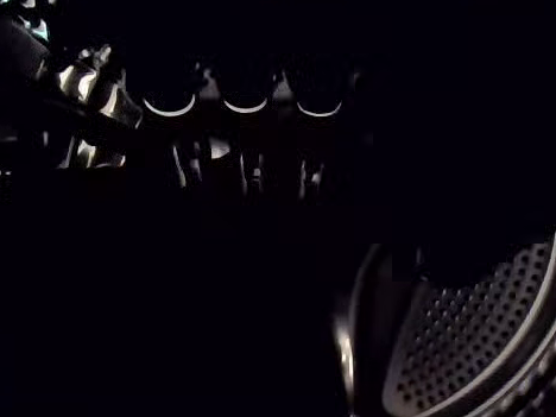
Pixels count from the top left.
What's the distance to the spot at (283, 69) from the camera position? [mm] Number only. 99
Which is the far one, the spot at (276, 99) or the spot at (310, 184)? spot at (310, 184)
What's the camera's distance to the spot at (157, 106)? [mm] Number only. 125
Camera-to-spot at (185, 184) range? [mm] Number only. 146
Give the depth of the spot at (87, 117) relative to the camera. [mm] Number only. 130
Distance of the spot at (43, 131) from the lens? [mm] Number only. 130
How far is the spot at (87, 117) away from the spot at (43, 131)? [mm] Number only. 14
